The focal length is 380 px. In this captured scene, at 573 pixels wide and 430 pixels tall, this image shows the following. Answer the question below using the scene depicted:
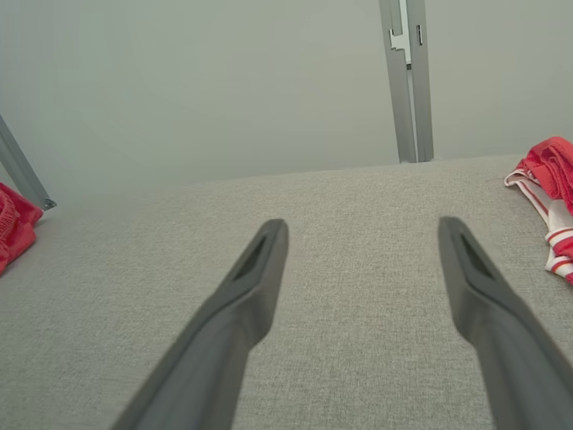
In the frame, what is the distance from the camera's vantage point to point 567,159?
0.282 m

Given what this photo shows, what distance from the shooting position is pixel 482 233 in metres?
0.303

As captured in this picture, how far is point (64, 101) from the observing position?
95.4 centimetres

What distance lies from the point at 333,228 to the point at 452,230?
27.8 cm

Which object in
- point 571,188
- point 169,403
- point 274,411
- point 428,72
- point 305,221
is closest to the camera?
point 169,403

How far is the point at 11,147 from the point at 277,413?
1.092 meters

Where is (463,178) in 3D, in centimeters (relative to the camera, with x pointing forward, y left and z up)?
(40.4, -19.8, 4.1)

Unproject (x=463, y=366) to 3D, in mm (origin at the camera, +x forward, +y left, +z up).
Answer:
(215, -104, -90)

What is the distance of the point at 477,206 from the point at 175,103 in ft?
2.348

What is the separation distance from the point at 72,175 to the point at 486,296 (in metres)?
1.161

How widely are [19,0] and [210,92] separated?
1.456 ft

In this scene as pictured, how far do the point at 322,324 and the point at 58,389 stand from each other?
0.196 metres

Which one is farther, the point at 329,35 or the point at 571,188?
the point at 329,35

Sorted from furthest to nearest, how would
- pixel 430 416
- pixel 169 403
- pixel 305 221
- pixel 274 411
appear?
pixel 305 221
pixel 274 411
pixel 430 416
pixel 169 403

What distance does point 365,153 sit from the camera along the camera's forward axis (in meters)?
0.796

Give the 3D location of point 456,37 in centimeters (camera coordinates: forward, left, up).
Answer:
(63.0, -30.1, 31.8)

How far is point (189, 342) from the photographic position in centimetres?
7.4

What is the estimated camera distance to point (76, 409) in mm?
282

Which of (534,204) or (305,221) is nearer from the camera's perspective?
(534,204)

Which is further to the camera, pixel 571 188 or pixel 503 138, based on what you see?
pixel 503 138

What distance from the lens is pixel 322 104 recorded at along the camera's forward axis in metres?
0.770

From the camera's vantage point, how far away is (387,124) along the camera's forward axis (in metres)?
0.749

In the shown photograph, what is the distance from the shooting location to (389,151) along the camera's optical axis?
0.778 meters
